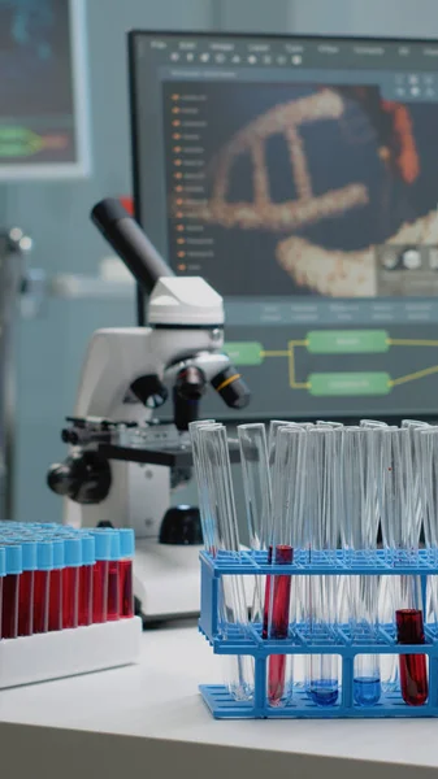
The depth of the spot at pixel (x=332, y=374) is 1.54 metres.
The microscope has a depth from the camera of 1.42 metres.
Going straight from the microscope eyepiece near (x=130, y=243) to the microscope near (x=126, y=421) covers 0.13 metres.
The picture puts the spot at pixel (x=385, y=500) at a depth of 1.08 metres.
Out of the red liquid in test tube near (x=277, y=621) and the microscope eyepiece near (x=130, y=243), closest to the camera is the red liquid in test tube.
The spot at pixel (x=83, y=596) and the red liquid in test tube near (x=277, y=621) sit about 0.15 metres from each other.
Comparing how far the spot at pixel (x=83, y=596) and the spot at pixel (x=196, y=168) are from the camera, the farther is the spot at pixel (x=196, y=168).
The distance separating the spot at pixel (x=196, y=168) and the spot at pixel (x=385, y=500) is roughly 0.51 metres.
